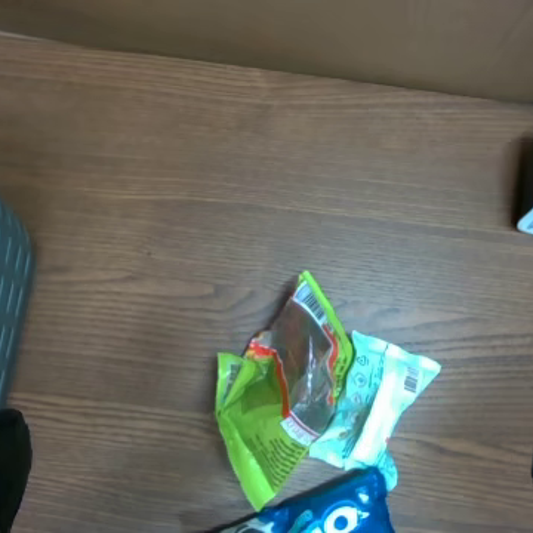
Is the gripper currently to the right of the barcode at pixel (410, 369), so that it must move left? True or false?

false

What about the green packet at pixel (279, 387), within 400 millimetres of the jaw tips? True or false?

true

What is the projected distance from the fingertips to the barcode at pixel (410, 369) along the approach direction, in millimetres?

285 millimetres

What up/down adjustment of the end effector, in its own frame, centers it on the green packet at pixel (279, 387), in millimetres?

down 198 millimetres

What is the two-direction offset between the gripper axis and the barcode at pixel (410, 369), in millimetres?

right 123 millimetres / down 205 millimetres

